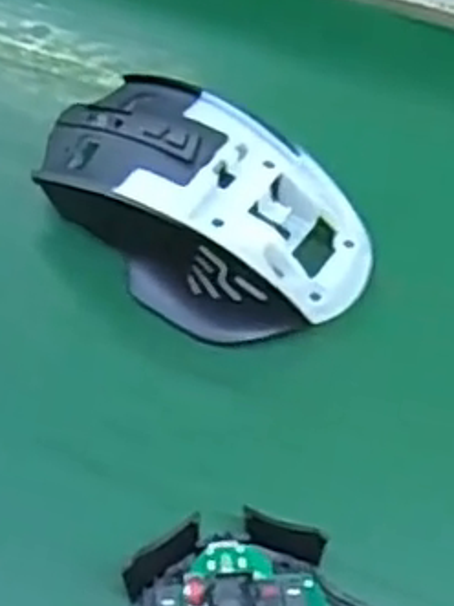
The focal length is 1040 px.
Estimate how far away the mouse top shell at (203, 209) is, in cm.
34.7
